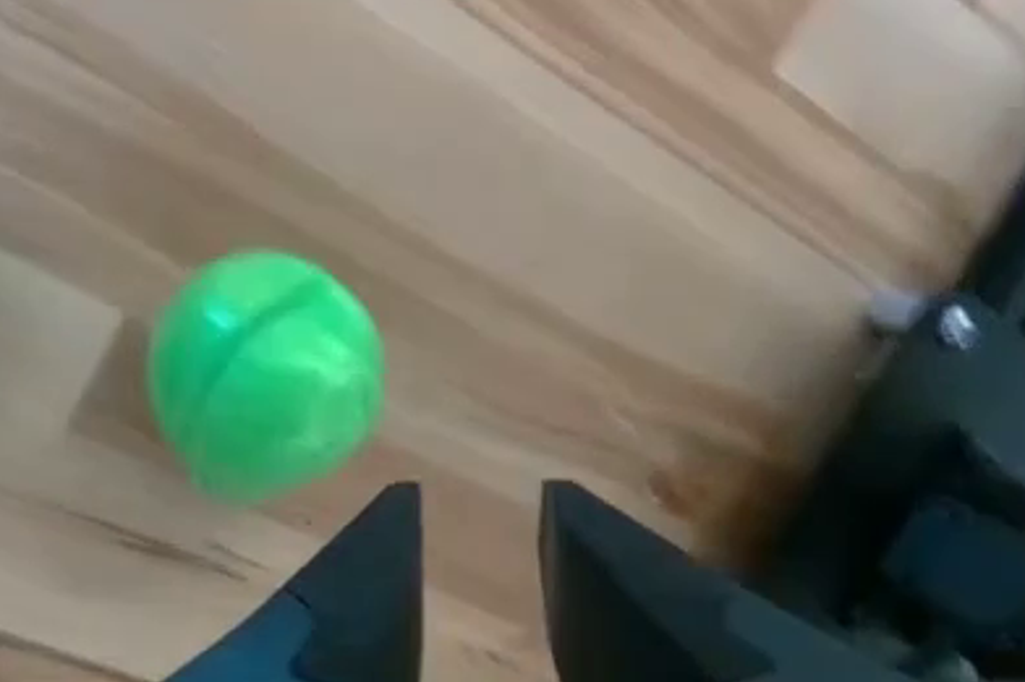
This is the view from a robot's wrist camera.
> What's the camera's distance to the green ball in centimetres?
About 16.5 cm.
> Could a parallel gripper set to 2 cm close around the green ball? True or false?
False.
